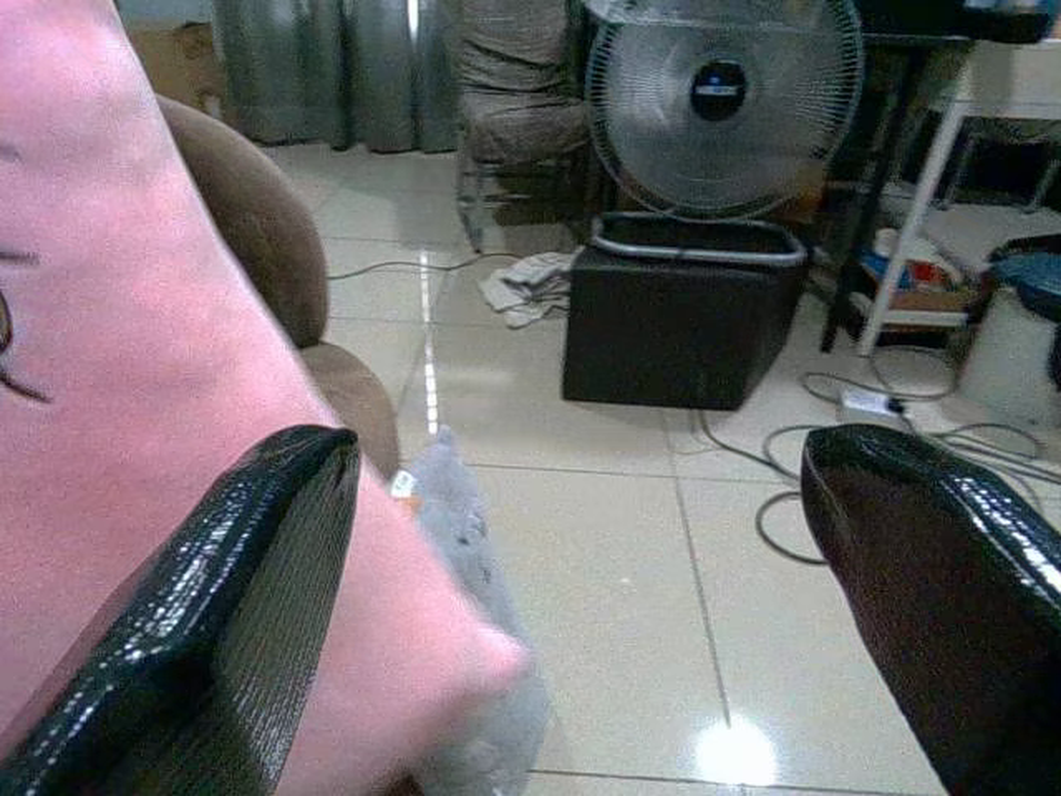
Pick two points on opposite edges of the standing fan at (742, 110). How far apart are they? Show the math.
Physical size ≈ 43.2 cm
Edges: (591, 110), (852, 110)
Size in the image = 852 - 591 = 261 px
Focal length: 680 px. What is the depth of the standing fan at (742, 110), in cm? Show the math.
Distance = focal length * physical size / size in the image = 680 * 43.2 / 261 = 112.6 cm
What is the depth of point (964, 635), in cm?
7.2
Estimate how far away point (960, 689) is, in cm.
7.3
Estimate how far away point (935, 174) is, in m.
1.352
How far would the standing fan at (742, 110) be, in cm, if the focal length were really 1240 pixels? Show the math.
Distance = focal length * physical size / size in the image = 1240 * 43.2 / 261 = 205.2 cm
